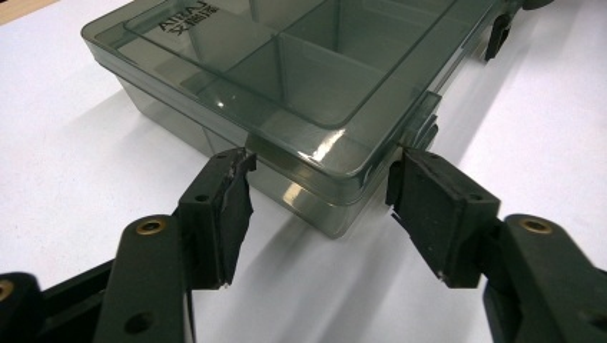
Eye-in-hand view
the spot at pixel [271, 103] range from camera (centimeters) ... 9.5
estimated depth of the spot at pixel [265, 32] (centimeters) ... 12.3
the spot at pixel [488, 93] depth from viewpoint (centimeters) ... 16.6
camera proximity the spot at pixel [120, 100] vs the spot at pixel [424, 46] ... spot at pixel [424, 46]
distance camera to the spot at pixel [437, 137] (centimeters) ... 14.9
the spot at pixel [259, 145] observed depth (centimeters) ... 9.1
